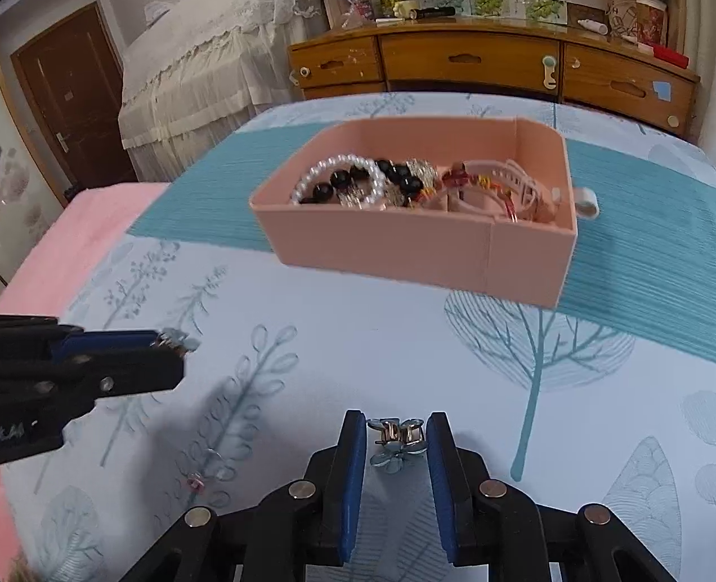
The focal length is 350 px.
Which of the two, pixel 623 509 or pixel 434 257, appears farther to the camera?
pixel 434 257

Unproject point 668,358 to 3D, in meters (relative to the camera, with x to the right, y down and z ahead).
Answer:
(0.164, 0.030, 0.125)

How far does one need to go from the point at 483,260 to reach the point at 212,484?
17.7 cm

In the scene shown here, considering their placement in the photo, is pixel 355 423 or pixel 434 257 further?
pixel 434 257

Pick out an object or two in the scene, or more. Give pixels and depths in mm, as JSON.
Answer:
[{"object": "tablecloth", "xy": [661, 460], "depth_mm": 95}, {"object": "wooden dresser", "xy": [492, 66], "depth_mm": 782}, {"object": "red stone", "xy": [199, 480], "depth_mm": 142}]

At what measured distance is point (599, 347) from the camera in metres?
0.141

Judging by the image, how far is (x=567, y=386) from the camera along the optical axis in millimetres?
134

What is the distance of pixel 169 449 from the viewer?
0.514ft

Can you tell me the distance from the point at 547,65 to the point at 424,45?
0.366 m

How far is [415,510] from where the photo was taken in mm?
116

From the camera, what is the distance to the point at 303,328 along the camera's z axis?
7.68 inches

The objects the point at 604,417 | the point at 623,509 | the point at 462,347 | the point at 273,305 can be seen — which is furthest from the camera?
the point at 273,305

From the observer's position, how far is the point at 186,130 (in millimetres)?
1636

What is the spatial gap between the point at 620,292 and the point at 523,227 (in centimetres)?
8.5

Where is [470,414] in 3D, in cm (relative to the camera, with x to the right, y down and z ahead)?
(4.9, 5.3, 13.8)

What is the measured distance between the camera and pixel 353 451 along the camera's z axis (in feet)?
0.297

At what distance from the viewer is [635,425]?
0.111 metres

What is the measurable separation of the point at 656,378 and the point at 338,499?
0.534ft
